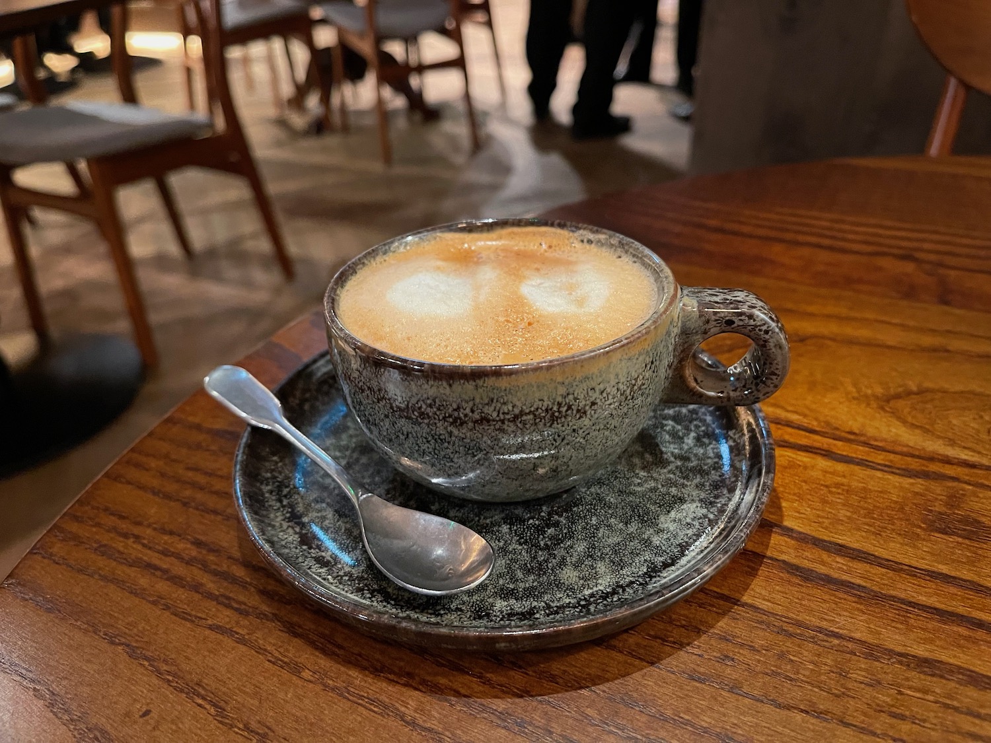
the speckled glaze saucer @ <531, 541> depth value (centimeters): 30
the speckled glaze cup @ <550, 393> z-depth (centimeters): 28
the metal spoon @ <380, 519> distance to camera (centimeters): 31
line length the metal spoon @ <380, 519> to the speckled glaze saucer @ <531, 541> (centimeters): 5
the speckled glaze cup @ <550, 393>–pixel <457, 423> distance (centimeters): 3
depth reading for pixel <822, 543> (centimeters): 31
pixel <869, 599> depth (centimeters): 29
